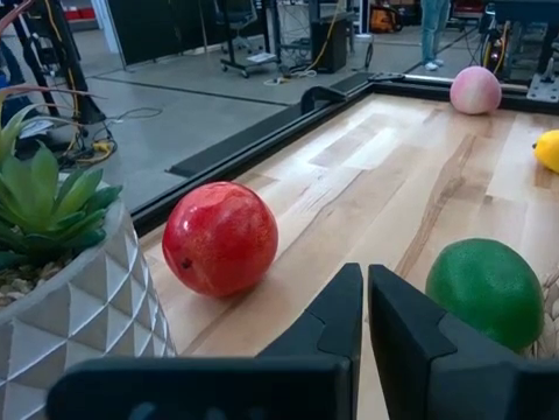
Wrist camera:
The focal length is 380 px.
> Does a tool sliding straight from the green lime to the red apple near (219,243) move toward the image's right edge?
No
> Would the green lime be right of centre in a horizontally flipped copy of this image?
No
> Stitching this image onto the left end of a panorama, would the plant pot near (90,315) sit nearer the stitch line than the far edge?
No
